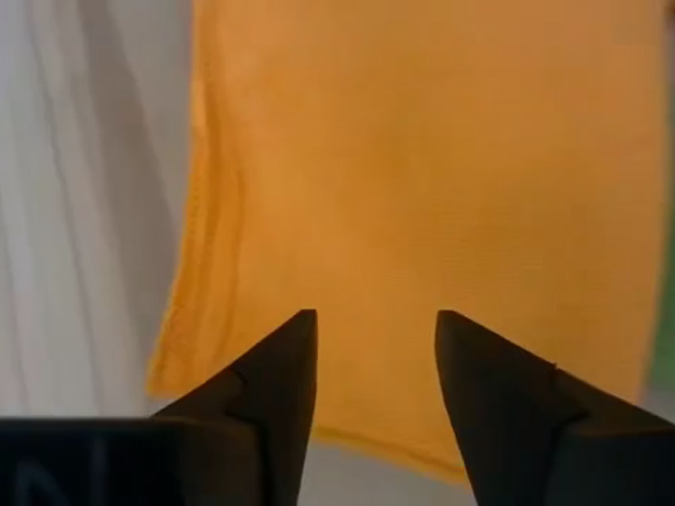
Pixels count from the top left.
farther from camera: the point at (383, 283) or the point at (187, 176)?

point at (187, 176)

How far away does the point at (189, 411) sit from the point where this was shot, in centimeters?

6

distance camera the point at (266, 333)
[centimeters]

16

closer to camera: the point at (4, 204) or the point at (353, 440)?

point at (353, 440)

what is distance between the point at (383, 283) and the point at (274, 280)
[centimeters]

4

